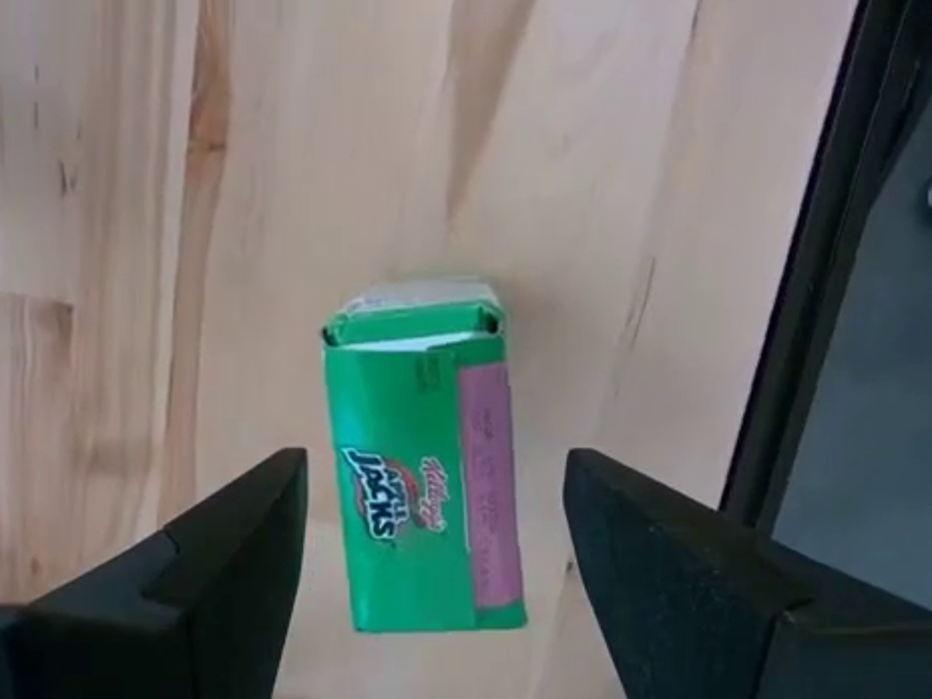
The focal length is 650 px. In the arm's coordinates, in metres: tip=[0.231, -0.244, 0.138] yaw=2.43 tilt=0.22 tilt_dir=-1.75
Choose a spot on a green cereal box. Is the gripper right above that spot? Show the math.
Green cereal box: pixel (422, 473)
Spot straight below the gripper: (449, 438)
Offset right in the image ≈ -0.006 m
Offset up in the image ≈ -0.007 m
Image right, in the arm's axes = (cos(yaw), sin(yaw)) = (cos(2.43), sin(2.43)) = (-0.757, 0.653)
Image up, in the arm's axes = (-sin(yaw), cos(yaw)) = (-0.653, -0.757)
Move = offset right × image right + offset up × image up = -0.006 × (-0.757, 0.653) + (-0.007) × (-0.653, -0.757) = (0.009, 0.001) m
New position = tip + move = (0.231, -0.244) + (0.009, 0.001) = (0.240, -0.243) m
Distance to move = √(0.009² + 0.001²) = 0.009 m
Lined up (within 0.02 m)? 0.009 < 0.02, so yes
